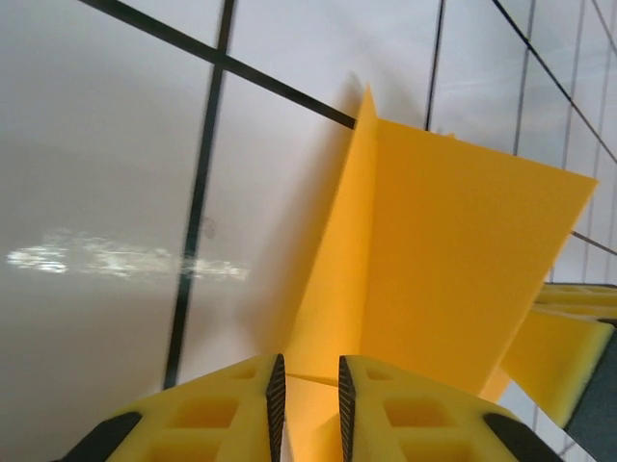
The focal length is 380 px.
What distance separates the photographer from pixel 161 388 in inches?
3.72

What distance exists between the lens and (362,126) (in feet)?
0.439

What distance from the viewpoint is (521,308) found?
12.3cm

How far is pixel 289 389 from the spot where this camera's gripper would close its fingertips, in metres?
0.028

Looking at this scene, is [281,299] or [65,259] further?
[281,299]

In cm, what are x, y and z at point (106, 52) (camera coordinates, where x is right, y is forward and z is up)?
(-4.3, 8.2, 3.9)

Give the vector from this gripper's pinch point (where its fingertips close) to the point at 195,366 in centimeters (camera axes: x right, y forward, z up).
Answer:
(-3.1, 0.6, -0.1)

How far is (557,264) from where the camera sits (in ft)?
1.000

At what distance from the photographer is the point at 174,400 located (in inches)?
2.71

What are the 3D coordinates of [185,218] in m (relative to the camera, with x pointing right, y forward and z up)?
(-0.030, 0.096, 0.004)

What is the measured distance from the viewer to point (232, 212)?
10.5 cm

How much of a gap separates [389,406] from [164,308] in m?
0.057

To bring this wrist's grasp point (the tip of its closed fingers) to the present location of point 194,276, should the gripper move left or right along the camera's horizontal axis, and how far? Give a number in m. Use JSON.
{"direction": "left", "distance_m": 0.030}

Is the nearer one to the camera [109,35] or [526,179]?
[109,35]

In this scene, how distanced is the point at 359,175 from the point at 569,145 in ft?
0.869

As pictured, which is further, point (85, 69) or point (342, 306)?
point (342, 306)

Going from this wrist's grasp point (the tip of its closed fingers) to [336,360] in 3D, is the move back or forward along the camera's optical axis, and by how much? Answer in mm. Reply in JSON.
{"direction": "forward", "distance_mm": 38}

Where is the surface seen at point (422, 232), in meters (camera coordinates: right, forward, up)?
(0.041, 0.134, 0.000)

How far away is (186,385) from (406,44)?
0.146m

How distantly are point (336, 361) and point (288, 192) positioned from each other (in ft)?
0.200

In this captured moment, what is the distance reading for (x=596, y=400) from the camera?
0.111 m

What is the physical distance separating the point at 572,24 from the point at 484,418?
0.345m

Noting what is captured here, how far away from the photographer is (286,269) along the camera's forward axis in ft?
0.390

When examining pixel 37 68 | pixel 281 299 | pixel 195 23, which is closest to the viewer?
pixel 37 68

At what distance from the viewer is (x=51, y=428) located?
7.9 centimetres

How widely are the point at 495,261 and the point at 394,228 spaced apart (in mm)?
35

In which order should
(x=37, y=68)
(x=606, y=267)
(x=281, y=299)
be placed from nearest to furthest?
(x=37, y=68) < (x=281, y=299) < (x=606, y=267)
